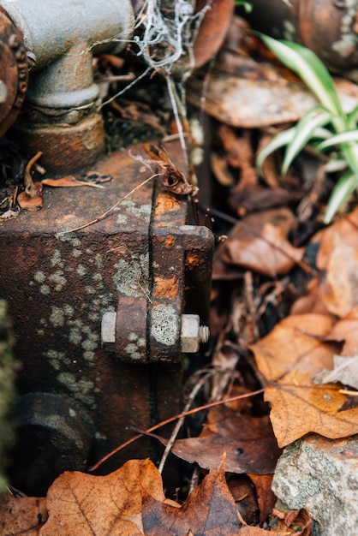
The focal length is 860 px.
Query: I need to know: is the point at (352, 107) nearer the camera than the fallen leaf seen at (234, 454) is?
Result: No
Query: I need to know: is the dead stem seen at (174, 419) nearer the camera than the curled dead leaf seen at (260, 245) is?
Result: Yes
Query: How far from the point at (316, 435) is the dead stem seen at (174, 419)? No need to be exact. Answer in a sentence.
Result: The point at (316, 435) lies at a distance from the dead stem seen at (174, 419) of about 81 millimetres.
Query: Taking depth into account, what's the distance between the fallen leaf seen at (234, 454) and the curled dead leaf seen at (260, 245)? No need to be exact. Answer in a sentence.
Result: Measured in 3D, the distance from the fallen leaf seen at (234, 454) to the curled dead leaf seen at (260, 245) is 192 millimetres.
